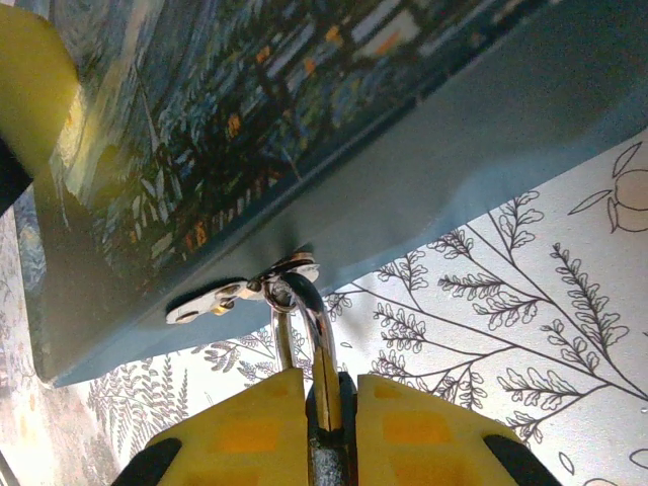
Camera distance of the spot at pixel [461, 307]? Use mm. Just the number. 110
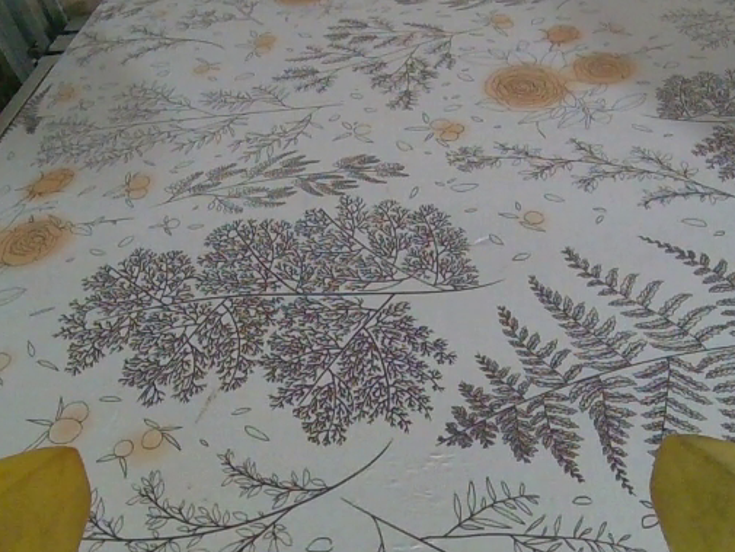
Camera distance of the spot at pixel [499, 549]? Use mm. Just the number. 149
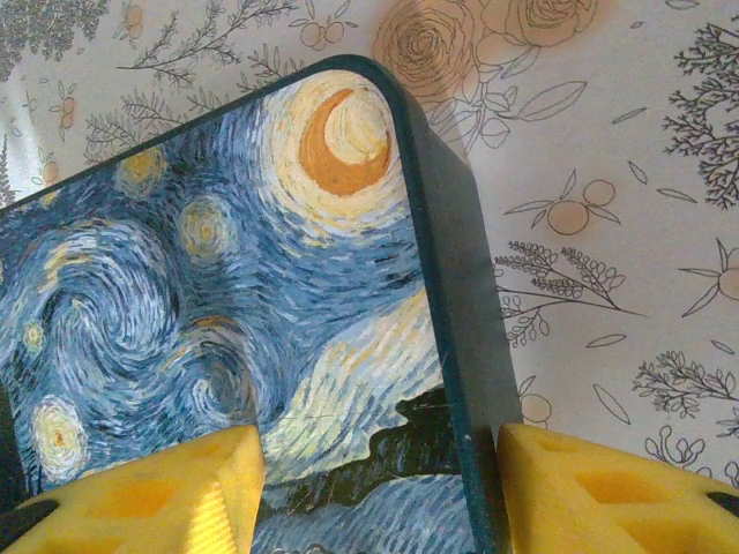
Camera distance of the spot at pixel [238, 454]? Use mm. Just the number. 79
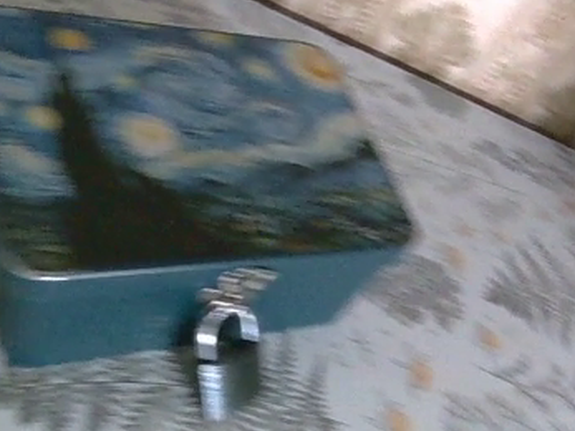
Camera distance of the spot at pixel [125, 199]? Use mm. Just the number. 236
